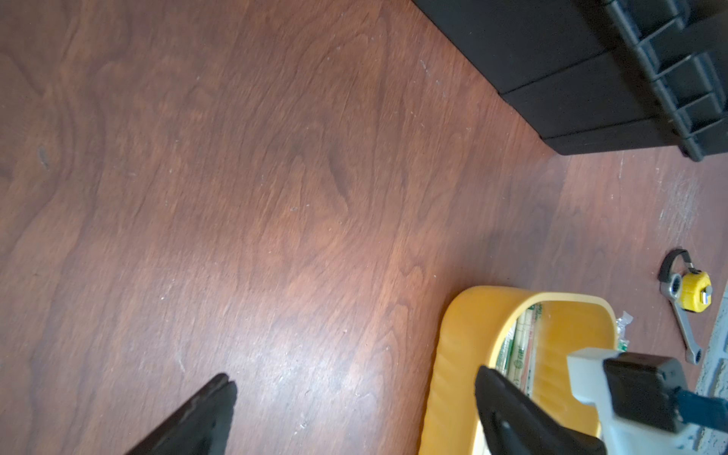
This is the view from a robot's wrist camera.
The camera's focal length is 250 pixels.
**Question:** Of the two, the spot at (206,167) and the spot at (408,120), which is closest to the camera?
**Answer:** The spot at (206,167).

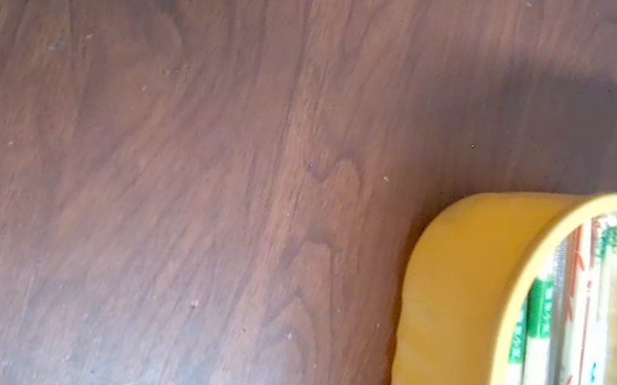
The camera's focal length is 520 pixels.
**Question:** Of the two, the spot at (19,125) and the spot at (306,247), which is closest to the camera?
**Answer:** The spot at (19,125).

